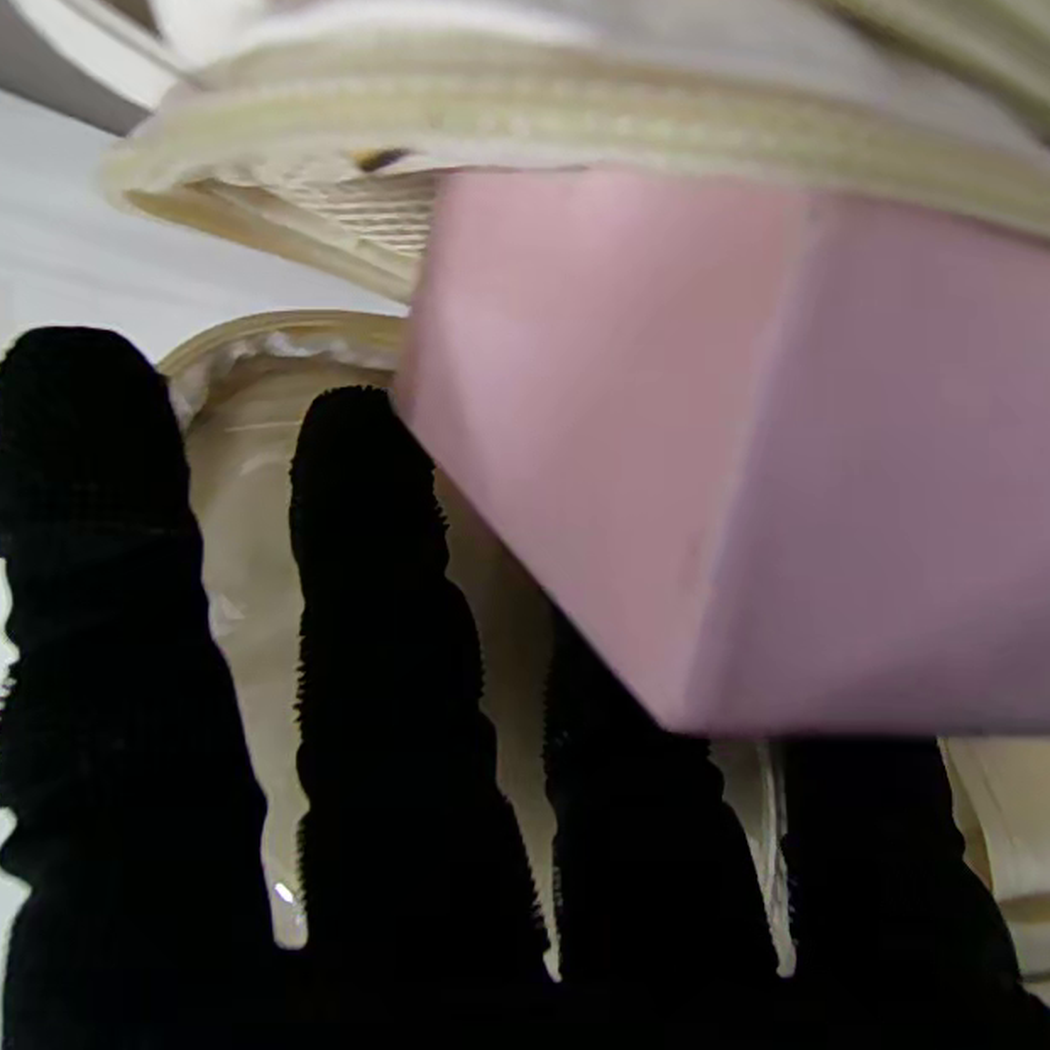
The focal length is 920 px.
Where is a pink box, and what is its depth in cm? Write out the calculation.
Location: (913, 486)
Endpoints: (912, 730), (978, 224)
Apparent size = √((978 − 912)² + (730 − 224)²) = 510 px
Physical size ≈ 3.6 cm
Distance = focal length × physical size ÷ apparent size = 920 × 3.6 ÷ 510 = 6.5 cm
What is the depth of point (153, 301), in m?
0.38
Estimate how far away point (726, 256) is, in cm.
6.4
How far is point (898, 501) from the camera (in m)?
0.06
